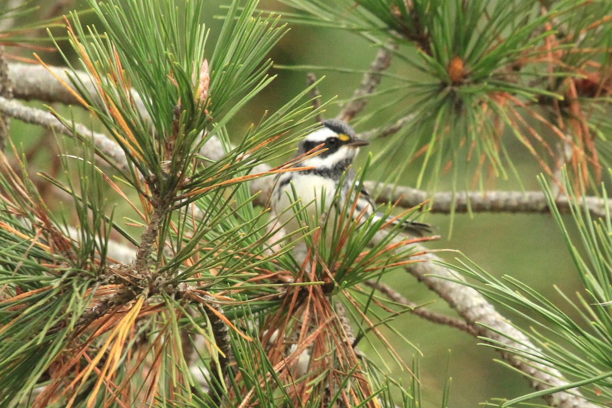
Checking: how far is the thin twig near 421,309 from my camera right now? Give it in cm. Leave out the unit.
45.3
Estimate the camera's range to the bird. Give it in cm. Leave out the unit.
46.9
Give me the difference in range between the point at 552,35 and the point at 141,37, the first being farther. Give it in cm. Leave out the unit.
14.6
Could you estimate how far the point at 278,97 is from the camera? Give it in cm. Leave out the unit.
57.5
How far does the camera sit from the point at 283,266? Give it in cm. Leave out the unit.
34.5
